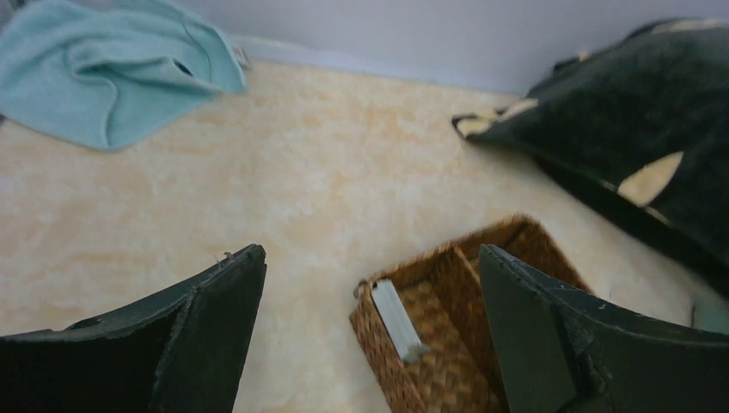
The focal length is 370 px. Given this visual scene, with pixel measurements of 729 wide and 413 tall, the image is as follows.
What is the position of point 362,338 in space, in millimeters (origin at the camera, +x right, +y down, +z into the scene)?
(-7, 116, 325)

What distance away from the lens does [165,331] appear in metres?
0.077

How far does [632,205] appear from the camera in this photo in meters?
0.455

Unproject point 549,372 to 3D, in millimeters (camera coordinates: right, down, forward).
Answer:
(44, 40, 89)

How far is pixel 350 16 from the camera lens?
522mm

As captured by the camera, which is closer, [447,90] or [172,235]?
[172,235]

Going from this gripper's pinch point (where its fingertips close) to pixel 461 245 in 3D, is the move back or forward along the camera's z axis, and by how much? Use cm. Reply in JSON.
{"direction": "forward", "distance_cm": 18.0}

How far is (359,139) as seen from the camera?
48.0 centimetres

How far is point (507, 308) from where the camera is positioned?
11.7 cm

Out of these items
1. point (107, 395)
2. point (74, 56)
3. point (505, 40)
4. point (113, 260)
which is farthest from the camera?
point (505, 40)

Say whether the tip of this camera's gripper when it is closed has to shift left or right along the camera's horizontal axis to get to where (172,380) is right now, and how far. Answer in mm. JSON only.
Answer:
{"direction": "left", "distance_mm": 43}

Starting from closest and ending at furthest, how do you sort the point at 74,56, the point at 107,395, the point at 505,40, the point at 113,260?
the point at 107,395
the point at 113,260
the point at 74,56
the point at 505,40

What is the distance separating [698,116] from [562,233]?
7.05 inches

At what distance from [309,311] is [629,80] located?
0.424 m

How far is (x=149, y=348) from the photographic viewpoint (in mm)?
72

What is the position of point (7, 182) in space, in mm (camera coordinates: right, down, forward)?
(-352, -23, 356)

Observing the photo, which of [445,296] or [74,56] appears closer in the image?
[445,296]

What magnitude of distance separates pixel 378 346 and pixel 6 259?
32.9 centimetres

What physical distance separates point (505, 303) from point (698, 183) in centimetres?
40.2

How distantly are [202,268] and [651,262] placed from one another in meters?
0.521

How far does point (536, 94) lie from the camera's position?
49.4 centimetres

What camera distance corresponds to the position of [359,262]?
15.03 inches

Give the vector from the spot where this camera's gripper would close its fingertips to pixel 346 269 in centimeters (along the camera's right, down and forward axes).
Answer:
(-2.5, 4.4, 22.5)

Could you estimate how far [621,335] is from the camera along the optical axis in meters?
0.064

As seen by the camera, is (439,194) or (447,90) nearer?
(439,194)

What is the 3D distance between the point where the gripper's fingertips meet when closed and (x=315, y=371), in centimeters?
21.1

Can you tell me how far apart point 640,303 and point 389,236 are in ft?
0.983
